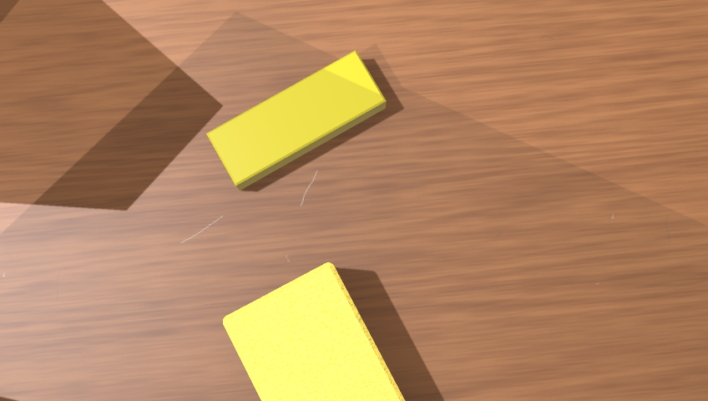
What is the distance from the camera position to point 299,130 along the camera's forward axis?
0.396 m

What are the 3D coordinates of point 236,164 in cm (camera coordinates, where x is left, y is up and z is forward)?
(5.7, 1.8, 39.3)

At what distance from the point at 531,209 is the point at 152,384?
0.205 metres

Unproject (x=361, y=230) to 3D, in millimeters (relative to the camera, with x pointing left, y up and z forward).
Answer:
(-4, -15, 404)

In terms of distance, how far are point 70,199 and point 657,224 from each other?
11.53 inches

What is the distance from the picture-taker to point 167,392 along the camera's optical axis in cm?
39.4

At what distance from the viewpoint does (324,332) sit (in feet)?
1.194

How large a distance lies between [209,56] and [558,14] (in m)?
0.181

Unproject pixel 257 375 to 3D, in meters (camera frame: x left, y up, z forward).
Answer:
(0.043, -0.078, 0.361)

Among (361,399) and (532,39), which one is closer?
(361,399)

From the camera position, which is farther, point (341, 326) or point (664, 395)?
point (664, 395)

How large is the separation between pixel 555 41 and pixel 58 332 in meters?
0.288

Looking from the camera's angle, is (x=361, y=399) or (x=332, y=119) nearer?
(x=361, y=399)

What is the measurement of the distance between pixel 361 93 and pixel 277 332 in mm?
122

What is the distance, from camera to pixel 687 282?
40.0cm

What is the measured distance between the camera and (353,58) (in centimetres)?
40.1

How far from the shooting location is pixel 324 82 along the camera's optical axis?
1.310ft

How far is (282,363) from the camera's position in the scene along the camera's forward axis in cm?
36.2

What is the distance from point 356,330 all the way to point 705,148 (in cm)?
20.0

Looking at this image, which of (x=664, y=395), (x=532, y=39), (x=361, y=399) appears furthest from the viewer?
(x=532, y=39)

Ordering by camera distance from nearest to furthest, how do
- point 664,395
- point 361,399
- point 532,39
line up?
1. point 361,399
2. point 664,395
3. point 532,39

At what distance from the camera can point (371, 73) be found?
1.366ft

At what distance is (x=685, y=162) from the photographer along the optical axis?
409 mm
